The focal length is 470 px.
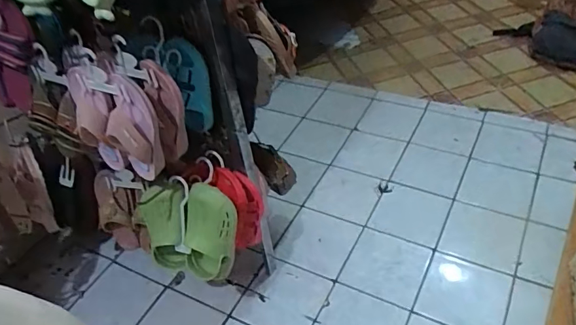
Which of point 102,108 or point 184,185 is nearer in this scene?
point 102,108

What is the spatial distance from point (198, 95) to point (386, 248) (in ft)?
2.351

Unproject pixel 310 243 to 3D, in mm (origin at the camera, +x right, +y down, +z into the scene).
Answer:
(62, 222, 1280)

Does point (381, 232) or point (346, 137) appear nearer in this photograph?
point (381, 232)

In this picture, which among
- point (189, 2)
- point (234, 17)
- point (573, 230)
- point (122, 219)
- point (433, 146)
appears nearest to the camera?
point (189, 2)

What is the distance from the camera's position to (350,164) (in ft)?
4.897

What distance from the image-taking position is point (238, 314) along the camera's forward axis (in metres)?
1.136

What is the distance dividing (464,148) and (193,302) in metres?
0.976

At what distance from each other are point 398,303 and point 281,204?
432mm

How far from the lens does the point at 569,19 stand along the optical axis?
1.877 metres

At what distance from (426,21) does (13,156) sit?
75.92 inches

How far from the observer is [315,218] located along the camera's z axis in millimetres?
1347

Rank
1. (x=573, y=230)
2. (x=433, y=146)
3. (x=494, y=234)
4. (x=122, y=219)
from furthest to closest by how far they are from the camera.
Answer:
(x=433, y=146) > (x=494, y=234) > (x=573, y=230) > (x=122, y=219)

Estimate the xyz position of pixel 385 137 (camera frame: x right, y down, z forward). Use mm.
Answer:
(330, -83, 1577)

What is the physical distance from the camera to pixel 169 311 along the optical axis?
3.804 ft

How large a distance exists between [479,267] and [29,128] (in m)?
1.151

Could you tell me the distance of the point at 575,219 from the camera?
1.171 m

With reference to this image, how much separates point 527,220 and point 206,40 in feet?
3.323

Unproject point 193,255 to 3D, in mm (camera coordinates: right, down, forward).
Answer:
(-187, 183, 925)

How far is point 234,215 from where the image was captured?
2.879ft

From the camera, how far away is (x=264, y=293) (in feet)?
3.836

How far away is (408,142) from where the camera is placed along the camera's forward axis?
1575 mm
